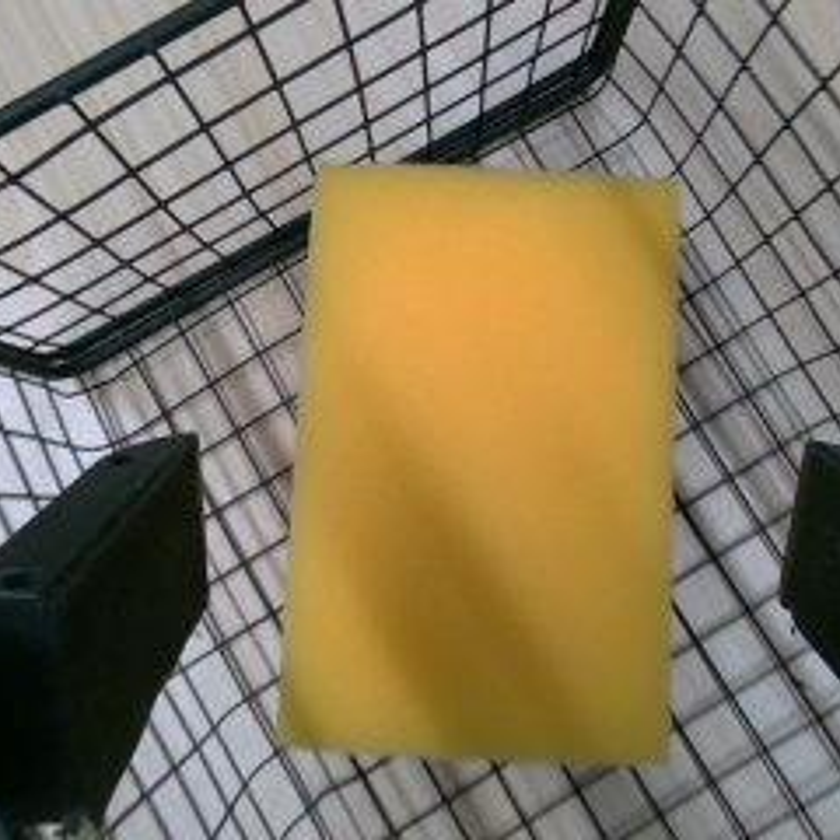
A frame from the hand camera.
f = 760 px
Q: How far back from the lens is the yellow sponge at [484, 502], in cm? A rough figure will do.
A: I'd estimate 14 cm.
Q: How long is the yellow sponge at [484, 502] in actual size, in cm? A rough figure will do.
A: Roughly 10 cm.
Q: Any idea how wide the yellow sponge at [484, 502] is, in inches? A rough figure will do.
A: The yellow sponge at [484, 502]: about 3 in.
